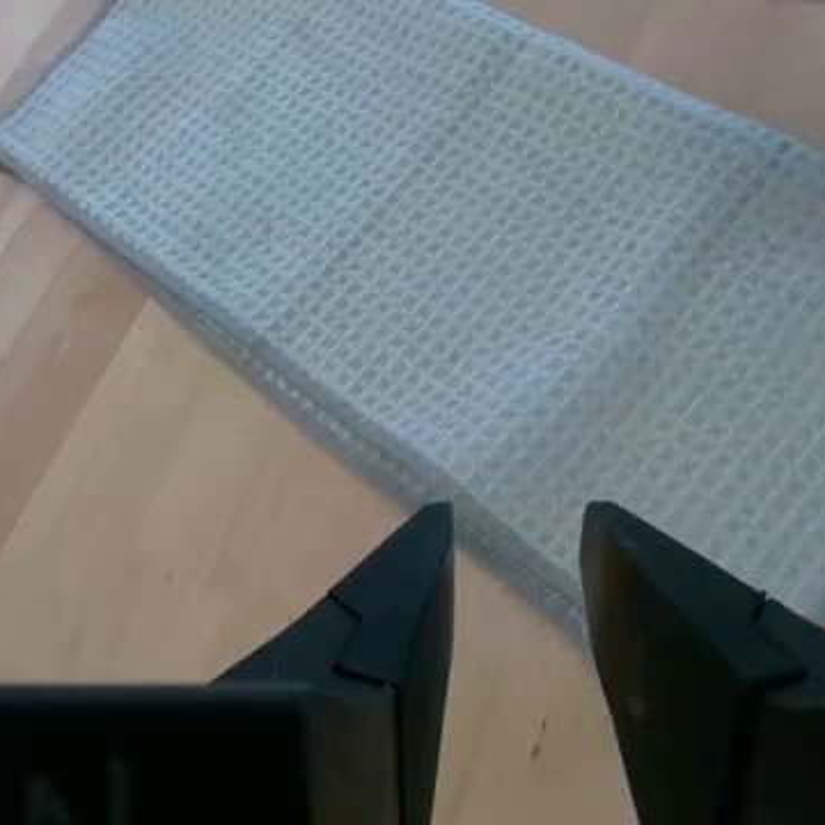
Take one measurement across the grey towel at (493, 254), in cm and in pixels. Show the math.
Real size ~ 18.1 cm
Opposite edges: (342, 452), (632, 74)
Size in pixels = sqrt((632 - 342)**2 + (452 - 74)**2) = 476 px
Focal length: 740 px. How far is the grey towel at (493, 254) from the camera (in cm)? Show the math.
Distance = focal length * real size / size in pixels = 740 * 18.1 / 476 = 28.1 cm
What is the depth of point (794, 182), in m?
0.26
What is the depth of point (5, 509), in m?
0.27
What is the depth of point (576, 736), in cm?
21.0
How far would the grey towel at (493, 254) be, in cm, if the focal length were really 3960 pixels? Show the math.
Distance = focal length * real size / size in pixels = 3960 * 18.1 / 476 = 150.6 cm
